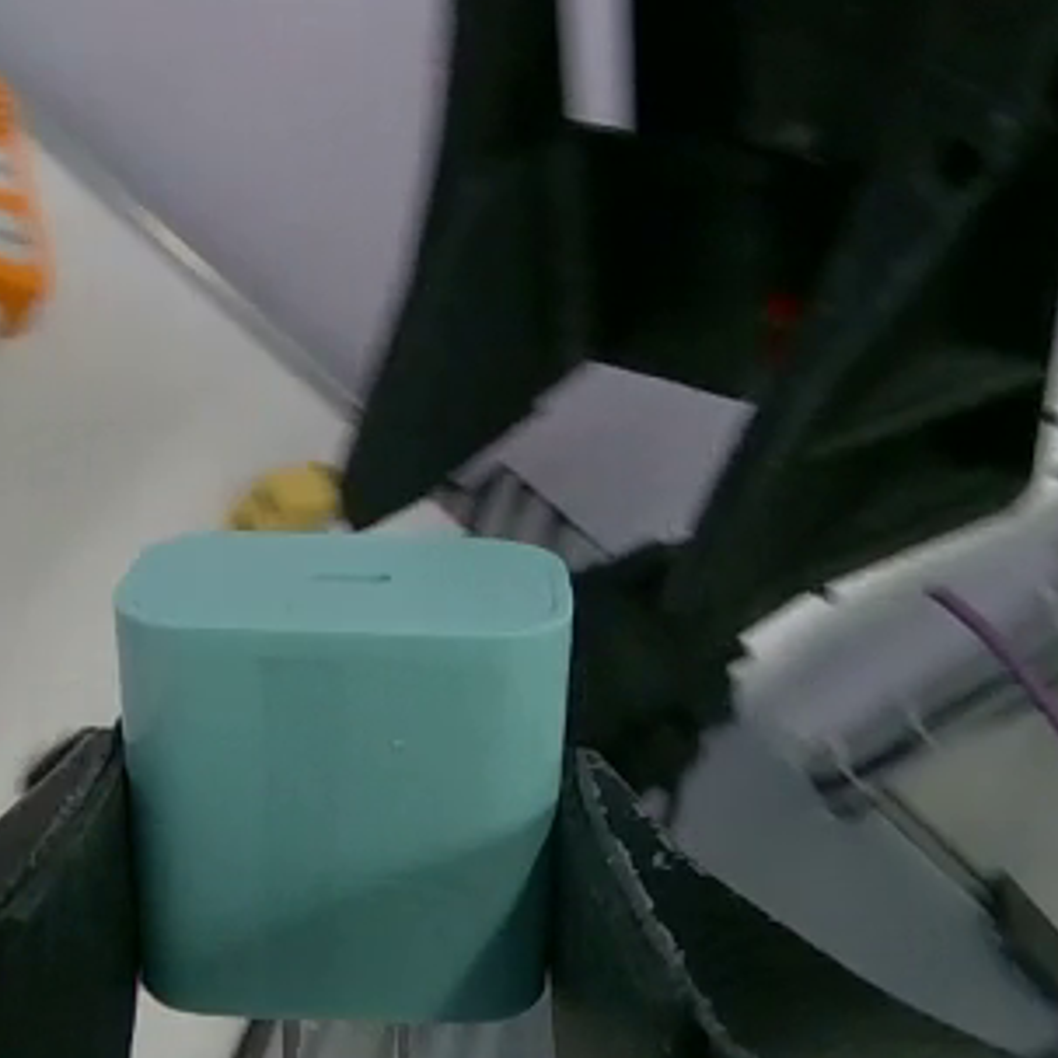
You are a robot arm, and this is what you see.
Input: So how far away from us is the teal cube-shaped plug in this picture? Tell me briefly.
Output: 4.8 inches from the camera.
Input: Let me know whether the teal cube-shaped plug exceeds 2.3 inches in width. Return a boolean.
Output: false
